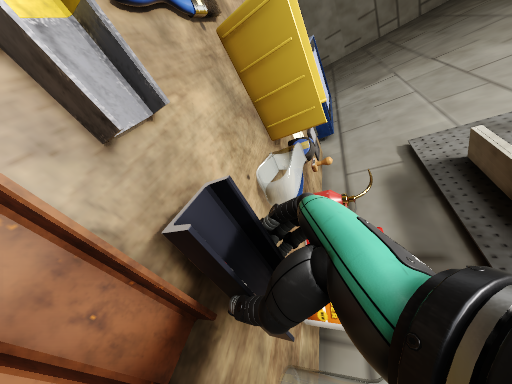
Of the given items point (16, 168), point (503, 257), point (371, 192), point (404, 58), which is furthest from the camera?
point (404, 58)

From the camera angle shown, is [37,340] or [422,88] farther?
[422,88]

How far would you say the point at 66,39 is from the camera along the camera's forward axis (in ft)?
0.44

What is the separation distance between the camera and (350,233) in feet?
0.29

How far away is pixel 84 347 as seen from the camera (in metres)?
0.11

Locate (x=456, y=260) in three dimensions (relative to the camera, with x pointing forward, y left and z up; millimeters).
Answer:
(418, -453, -155)

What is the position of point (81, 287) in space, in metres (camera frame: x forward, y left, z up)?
(0.114, 0.107, -0.059)

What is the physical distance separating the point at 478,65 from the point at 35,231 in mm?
1599

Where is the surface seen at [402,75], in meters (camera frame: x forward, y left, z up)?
(1.246, -0.986, 0.784)

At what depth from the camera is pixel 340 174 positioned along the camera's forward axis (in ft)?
2.70

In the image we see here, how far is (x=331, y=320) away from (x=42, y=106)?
45.2 centimetres

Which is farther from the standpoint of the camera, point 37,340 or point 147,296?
point 147,296

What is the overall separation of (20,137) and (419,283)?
0.21m

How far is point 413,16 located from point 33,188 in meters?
3.57

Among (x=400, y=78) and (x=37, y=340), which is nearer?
(x=37, y=340)

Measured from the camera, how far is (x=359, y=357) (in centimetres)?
38.2

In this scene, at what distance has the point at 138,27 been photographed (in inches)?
7.60

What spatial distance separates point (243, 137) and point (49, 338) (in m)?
0.30

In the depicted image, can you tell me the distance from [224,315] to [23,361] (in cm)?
15.6

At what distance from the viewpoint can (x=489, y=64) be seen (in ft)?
2.87

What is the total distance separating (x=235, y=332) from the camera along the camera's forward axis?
0.22 meters

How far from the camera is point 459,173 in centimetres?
53.7

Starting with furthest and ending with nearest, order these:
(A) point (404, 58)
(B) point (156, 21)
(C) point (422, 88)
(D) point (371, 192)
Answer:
(A) point (404, 58), (C) point (422, 88), (D) point (371, 192), (B) point (156, 21)
